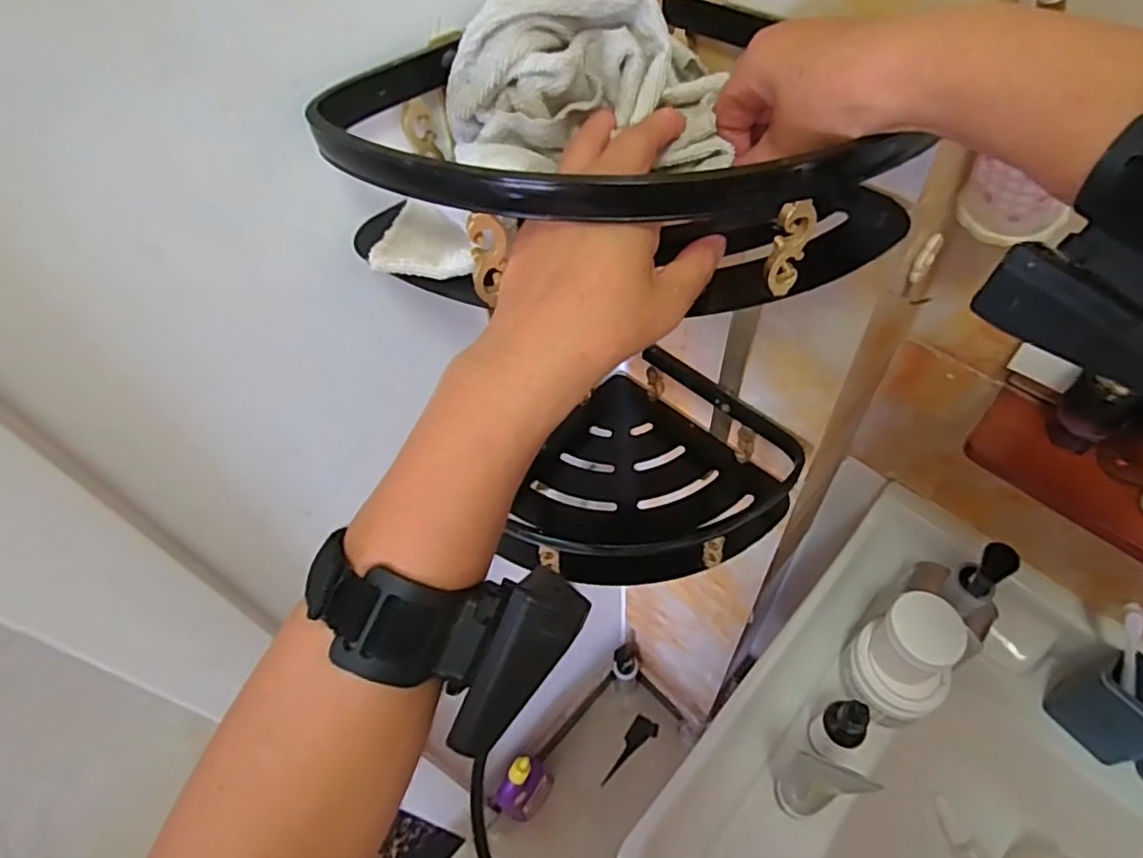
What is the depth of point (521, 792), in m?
1.140
